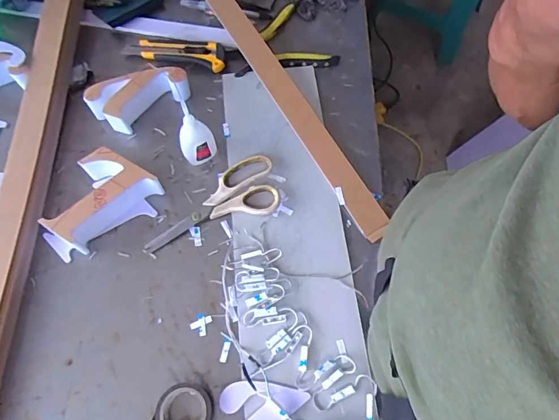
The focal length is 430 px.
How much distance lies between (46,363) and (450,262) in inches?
17.42

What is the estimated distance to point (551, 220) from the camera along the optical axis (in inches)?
9.89

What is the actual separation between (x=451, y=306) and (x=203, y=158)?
391 millimetres

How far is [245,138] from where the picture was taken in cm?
60.2

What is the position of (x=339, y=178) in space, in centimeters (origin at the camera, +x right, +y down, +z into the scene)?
(7.9, -4.1, 56.6)

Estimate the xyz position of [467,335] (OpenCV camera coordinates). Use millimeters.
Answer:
(117, 78, 265)

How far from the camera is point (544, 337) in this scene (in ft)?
0.778

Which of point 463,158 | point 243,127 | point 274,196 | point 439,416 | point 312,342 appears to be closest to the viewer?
point 439,416

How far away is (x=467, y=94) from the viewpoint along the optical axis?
1.536m

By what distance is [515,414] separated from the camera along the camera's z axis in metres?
0.245

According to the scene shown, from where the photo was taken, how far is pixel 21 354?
1.584ft

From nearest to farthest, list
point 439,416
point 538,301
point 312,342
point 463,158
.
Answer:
1. point 538,301
2. point 439,416
3. point 312,342
4. point 463,158

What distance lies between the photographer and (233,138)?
601mm

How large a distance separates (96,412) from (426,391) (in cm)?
35.2

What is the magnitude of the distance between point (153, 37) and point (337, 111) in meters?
0.308

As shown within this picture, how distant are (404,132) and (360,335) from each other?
1151mm

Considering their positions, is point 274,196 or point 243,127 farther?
point 243,127

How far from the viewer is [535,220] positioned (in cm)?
25.8

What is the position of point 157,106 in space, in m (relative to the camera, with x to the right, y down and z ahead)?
(-0.176, -0.149, 0.622)

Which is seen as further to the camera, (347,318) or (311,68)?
(311,68)

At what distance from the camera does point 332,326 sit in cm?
48.7

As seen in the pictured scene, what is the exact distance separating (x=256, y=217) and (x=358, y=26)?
1.224 feet

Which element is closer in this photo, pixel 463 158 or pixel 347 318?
pixel 347 318
